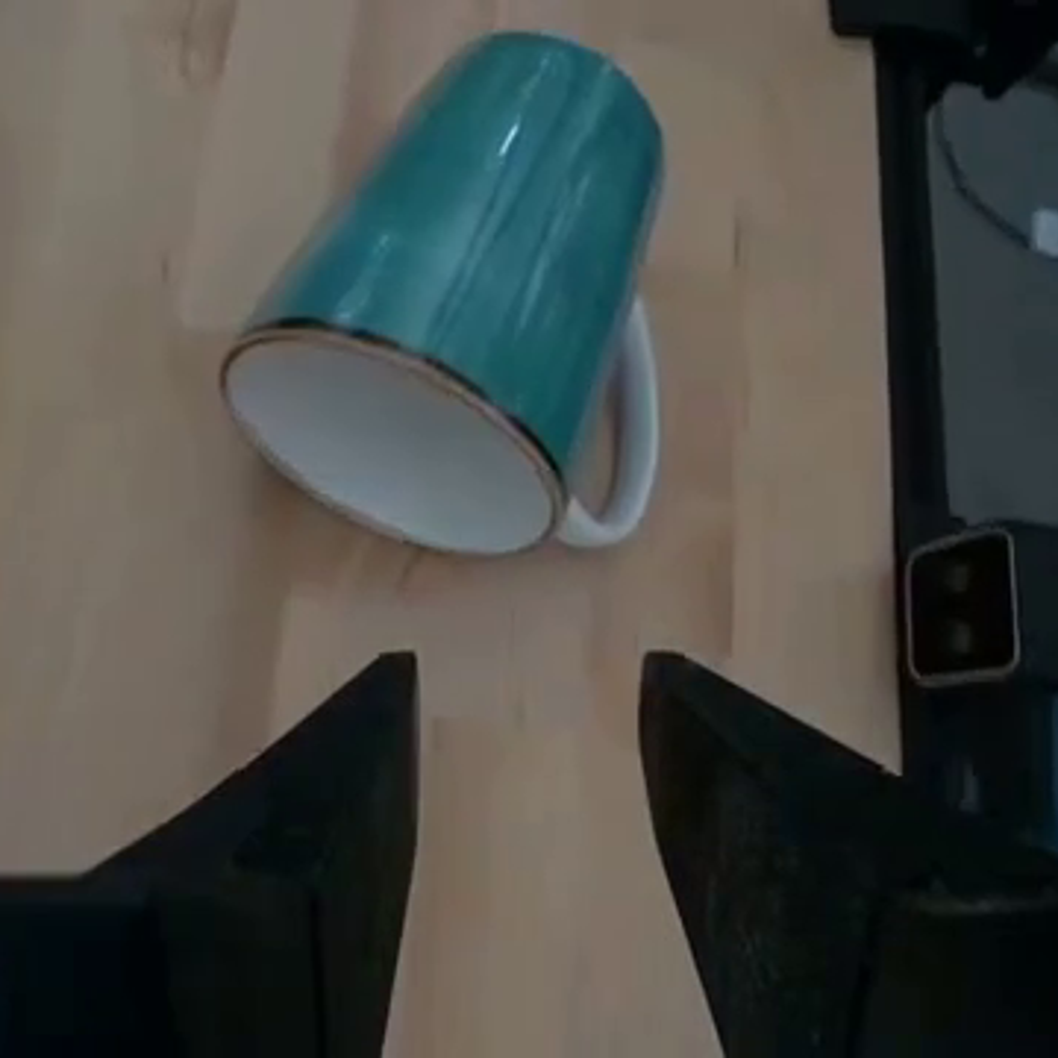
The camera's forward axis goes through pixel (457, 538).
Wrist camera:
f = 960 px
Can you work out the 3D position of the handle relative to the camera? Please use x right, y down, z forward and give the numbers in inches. (1.6, -0.1, 11.4)
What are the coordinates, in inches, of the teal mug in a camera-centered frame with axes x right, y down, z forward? (-0.1, -1.9, 8.2)
